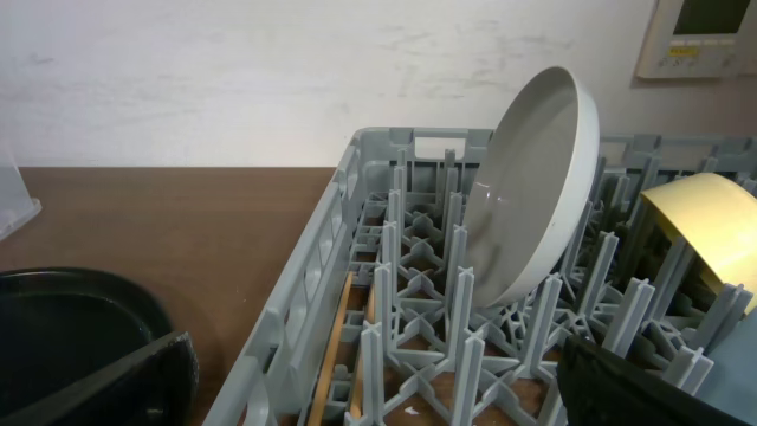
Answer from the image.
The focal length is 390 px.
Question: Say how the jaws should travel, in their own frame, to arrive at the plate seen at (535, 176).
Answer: 0.127 meters to the right; 0.031 meters down; 0.221 meters forward

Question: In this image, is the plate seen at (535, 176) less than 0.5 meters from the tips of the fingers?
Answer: Yes

